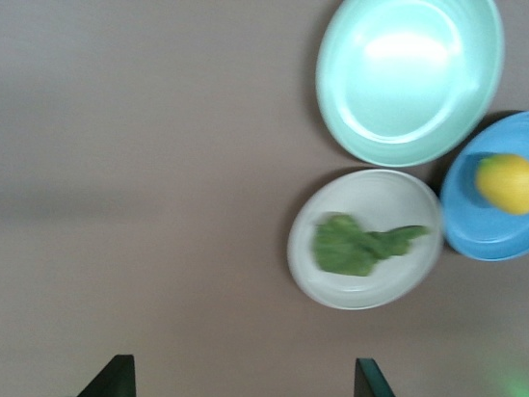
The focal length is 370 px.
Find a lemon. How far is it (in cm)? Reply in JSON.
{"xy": [509, 180], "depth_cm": 42.3}
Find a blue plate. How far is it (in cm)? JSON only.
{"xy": [485, 233], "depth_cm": 50.9}
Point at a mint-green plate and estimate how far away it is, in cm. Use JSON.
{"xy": [408, 76], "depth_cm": 40.6}
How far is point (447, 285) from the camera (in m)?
0.547
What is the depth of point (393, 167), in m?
0.429
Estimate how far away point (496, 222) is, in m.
0.504
